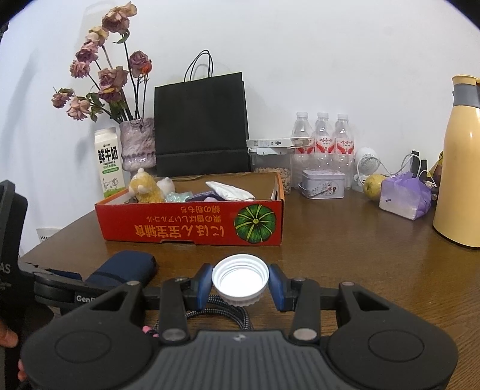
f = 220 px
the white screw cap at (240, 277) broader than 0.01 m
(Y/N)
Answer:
Y
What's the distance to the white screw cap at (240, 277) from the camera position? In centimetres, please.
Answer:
13.1 cm
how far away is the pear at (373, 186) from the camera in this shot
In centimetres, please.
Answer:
46.3 cm
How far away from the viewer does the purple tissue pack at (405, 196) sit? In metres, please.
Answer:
0.372 m
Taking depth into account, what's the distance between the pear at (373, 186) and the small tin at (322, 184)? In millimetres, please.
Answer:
130 mm
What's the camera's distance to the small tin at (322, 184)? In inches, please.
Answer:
20.2 in
